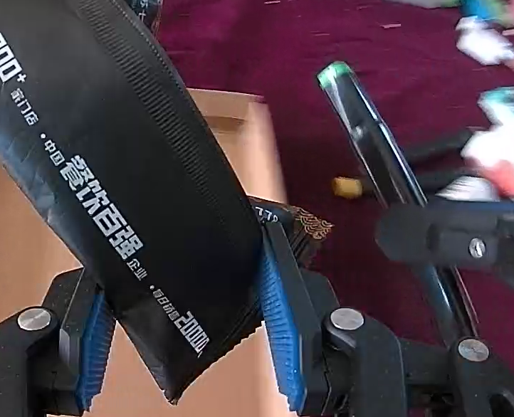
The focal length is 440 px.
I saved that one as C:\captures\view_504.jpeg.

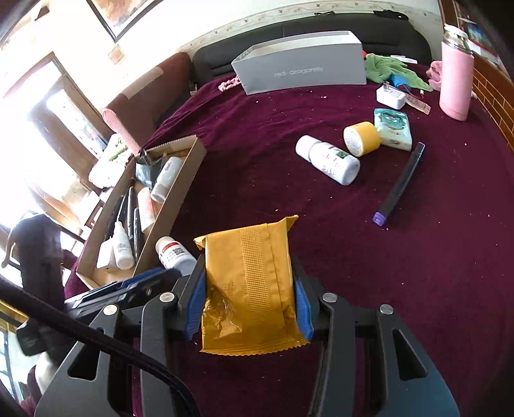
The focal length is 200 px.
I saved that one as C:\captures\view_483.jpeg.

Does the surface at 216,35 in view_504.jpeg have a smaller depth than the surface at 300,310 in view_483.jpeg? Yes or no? No.
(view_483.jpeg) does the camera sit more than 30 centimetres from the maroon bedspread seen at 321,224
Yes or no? No.
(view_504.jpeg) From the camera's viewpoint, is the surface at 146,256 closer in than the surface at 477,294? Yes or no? Yes.
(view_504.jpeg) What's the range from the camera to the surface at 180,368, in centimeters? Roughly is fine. About 11 centimetres.
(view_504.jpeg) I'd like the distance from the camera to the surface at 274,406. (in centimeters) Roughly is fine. About 24 centimetres.
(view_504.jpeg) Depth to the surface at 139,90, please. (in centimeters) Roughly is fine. About 8 centimetres.
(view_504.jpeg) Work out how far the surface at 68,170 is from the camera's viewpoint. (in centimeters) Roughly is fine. About 8 centimetres.
